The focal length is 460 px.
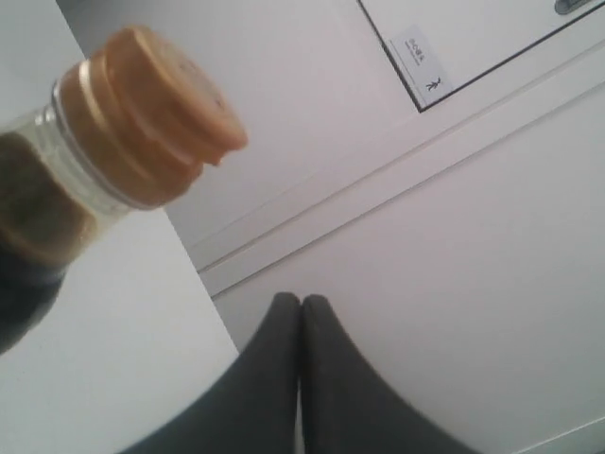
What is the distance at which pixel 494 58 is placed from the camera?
0.900 metres

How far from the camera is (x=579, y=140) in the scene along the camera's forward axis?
2.829 feet

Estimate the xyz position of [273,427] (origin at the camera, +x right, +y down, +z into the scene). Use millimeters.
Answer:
(-4, 30, 64)

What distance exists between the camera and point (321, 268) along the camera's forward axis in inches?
38.83

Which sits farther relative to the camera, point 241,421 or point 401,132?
point 401,132

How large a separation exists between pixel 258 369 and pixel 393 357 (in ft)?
3.038

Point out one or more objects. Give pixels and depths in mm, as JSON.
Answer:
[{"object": "cap", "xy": [152, 105], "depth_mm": 109}]

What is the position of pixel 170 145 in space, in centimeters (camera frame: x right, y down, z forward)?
(-3.2, -1.5, 11.3)

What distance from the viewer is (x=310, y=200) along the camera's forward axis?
39.06 inches

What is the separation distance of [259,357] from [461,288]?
896mm

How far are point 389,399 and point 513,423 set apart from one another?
0.976 metres

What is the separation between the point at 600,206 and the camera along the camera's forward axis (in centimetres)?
85.4

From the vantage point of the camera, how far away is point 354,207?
3.177 feet

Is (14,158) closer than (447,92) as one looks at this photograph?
Yes

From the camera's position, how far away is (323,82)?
98.2 centimetres

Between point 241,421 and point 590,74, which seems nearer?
point 241,421

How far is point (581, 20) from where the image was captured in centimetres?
85.9

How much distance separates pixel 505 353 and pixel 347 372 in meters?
0.928
